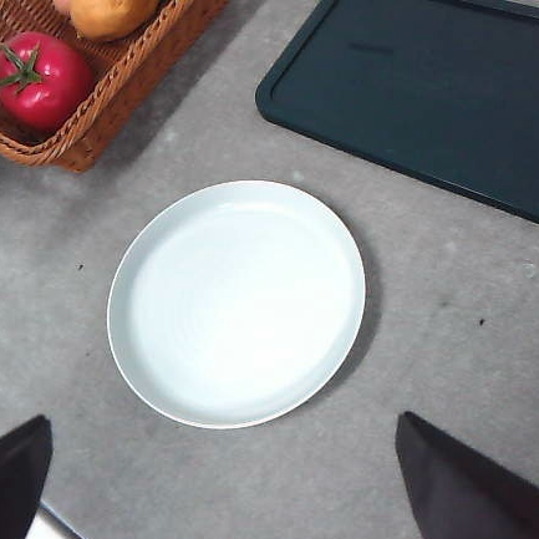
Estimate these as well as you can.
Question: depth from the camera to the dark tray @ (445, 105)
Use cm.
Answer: 41.5 cm.

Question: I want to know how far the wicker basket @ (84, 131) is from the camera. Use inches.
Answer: 17.4 in.

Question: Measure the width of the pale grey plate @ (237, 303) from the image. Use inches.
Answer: 7.4 in.

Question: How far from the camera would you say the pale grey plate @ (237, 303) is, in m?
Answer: 0.404 m.

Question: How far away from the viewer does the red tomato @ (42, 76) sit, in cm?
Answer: 45.4 cm.

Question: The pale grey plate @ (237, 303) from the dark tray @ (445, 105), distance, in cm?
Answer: 21.2 cm.

